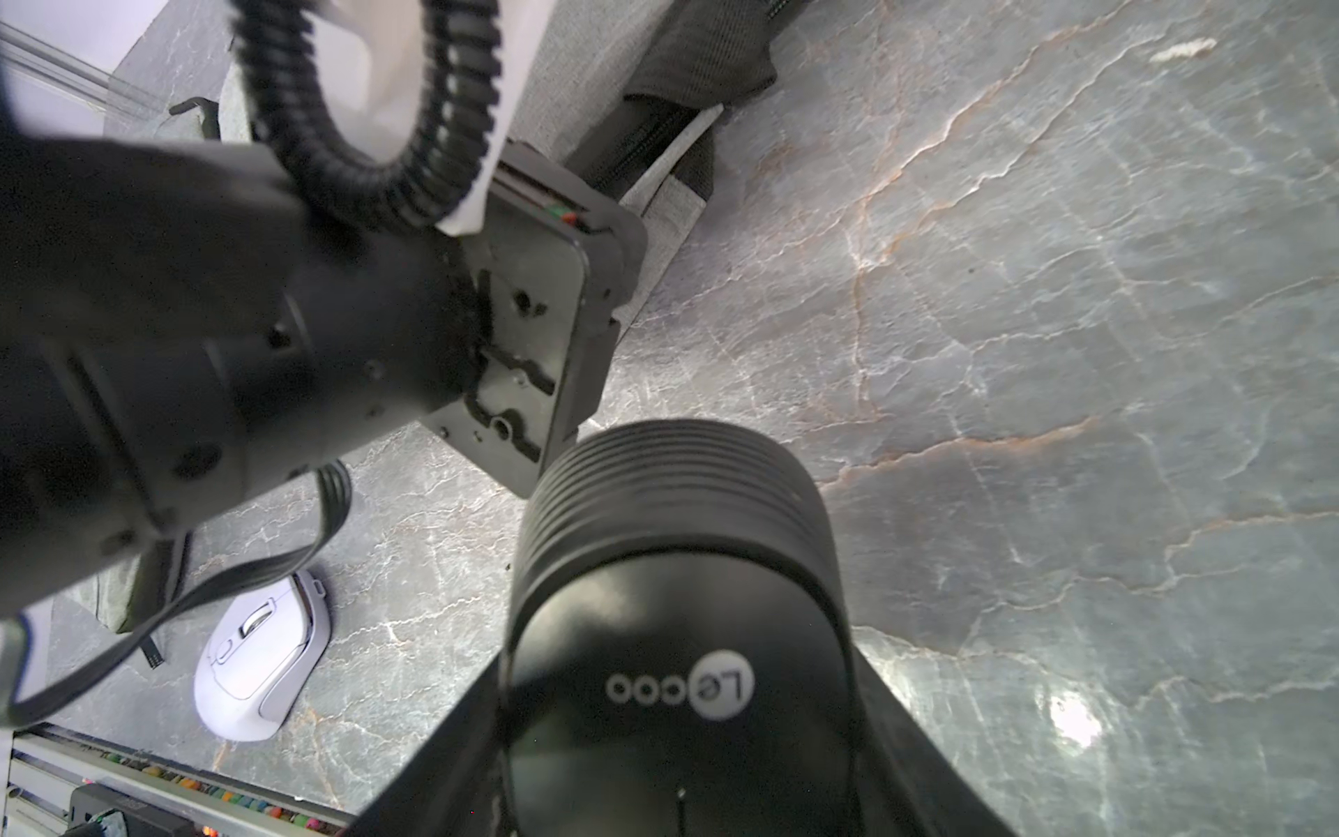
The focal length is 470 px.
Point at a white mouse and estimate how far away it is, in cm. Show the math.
Pixel: (272, 635)
Edge pixels: (217, 627), (306, 678)
Size in pixels = √((306 − 217)² + (678 − 627)²) = 103 px
True size ≈ 5.7 cm
Depth = focal length × true size / size in pixels = 470 × 5.7 / 103 = 26.0 cm
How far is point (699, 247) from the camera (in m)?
0.191
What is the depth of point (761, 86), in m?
0.185
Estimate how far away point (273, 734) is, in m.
0.279
